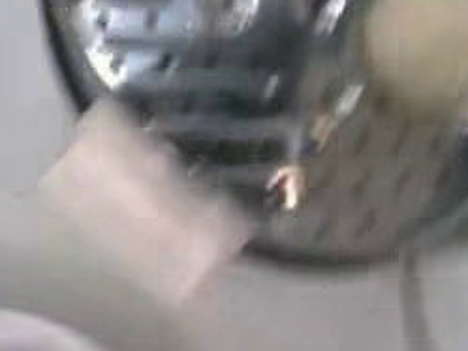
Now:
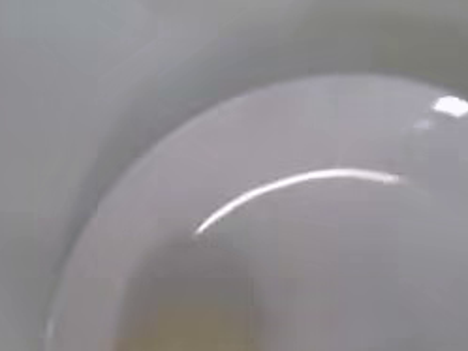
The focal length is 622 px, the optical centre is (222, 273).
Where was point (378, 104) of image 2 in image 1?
[58, 341]
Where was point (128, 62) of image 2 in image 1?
out of view
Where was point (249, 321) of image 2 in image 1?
out of view
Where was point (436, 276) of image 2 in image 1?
out of view
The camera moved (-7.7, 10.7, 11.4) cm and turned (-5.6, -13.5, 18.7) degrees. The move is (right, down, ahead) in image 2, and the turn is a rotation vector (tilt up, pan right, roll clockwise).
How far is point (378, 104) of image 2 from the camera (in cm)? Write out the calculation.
Match in image 1: (58, 341)
Lens distortion: small
Corrected for the turn = (58, 341) rotated by (5.6, 13.5, -18.7) degrees = (226, 303)
Shift in y = 303 − 104 = 199 px
Pixels from centre = 303 − 273 = 30 px
Depth = (focal length × move down − pixels from centre × move ahead) / shift = (622 × 10.7 − 30 × 11.4) / 199 = (6655.4 − 342) / 199 = 6313.4 / 199 = 31.7 cm
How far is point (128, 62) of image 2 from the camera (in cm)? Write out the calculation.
Match in image 1: out of view, so can't triangulate
Estimated depth ≈ 34.2 cm
